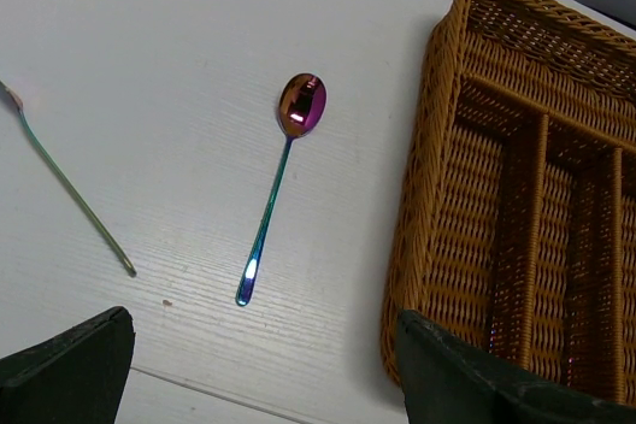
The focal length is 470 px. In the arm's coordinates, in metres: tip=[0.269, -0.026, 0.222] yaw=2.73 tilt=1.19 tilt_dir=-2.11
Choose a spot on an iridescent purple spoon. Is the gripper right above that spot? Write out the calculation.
Iridescent purple spoon: at (302, 99)
Going straight down, the gripper lands at: (186, 368)
Offset right in the image ≈ 0.082 m
Offset up in the image ≈ 0.227 m
Image right, in the arm's axes = (cos(yaw), sin(yaw)) = (cos(2.73), sin(2.73)) = (-0.916, 0.400)
Image up, in the arm's axes = (-sin(yaw), cos(yaw)) = (-0.400, -0.916)
Move = offset right × image right + offset up × image up = 0.082 × (-0.916, 0.400) + 0.227 × (-0.400, -0.916) = (-0.166, -0.175) m
New position = tip + move = (0.269, -0.026) + (-0.166, -0.175) = (0.103, -0.201) m
Length of the move = √((-0.166)² + (-0.175)²) = 0.241 m
Lined up (within 0.02 m)? 0.241 ≥ 0.02, so no
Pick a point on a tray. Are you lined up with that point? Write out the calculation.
Tray: at (533, 246)
Going straight down, the gripper lands at: (186, 368)
Offset right in the image ≈ 0.270 m
Offset up in the image ≈ 0.101 m
Image right, in the arm's axes = (cos(yaw), sin(yaw)) = (cos(2.73), sin(2.73)) = (-0.916, 0.400)
Image up, in the arm's axes = (-sin(yaw), cos(yaw)) = (-0.400, -0.916)
Move = offset right × image right + offset up × image up = 0.270 × (-0.916, 0.400) + 0.101 × (-0.400, -0.916) = (-0.288, 0.015) m
New position = tip + move = (0.269, -0.026) + (-0.288, 0.015) = (-0.019, -0.011) m
Length of the move = √((-0.288)² + 0.015²) = 0.288 m
Lined up (within 0.02 m)? 0.288 ≥ 0.02, so no
